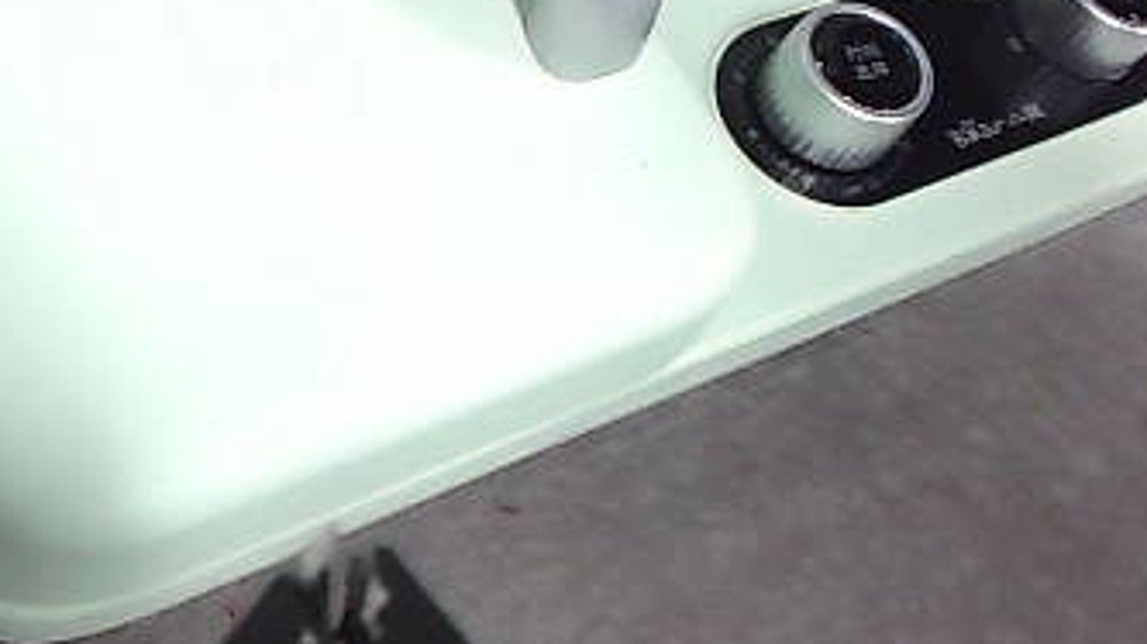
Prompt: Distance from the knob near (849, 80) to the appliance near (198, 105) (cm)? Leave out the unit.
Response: 14.8

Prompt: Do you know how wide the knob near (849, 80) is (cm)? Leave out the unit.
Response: 3.2

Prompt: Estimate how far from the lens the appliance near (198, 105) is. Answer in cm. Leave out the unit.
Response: 28.0

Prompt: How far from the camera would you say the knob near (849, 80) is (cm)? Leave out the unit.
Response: 33.9

